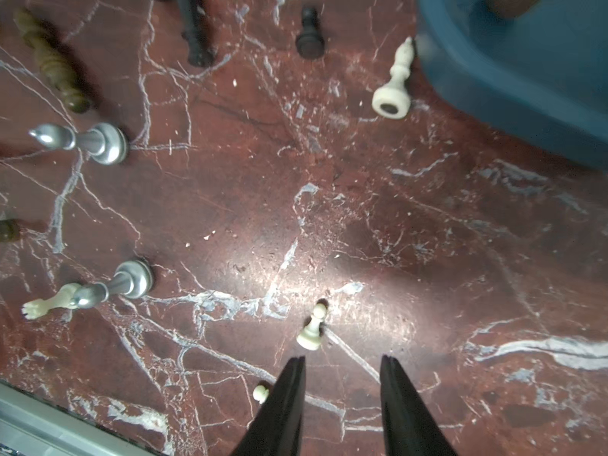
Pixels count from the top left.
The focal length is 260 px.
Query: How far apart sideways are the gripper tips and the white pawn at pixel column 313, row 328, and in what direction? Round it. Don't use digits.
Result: Two centimetres to the left.
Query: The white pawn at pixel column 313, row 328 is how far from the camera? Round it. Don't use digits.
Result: Sixteen centimetres.
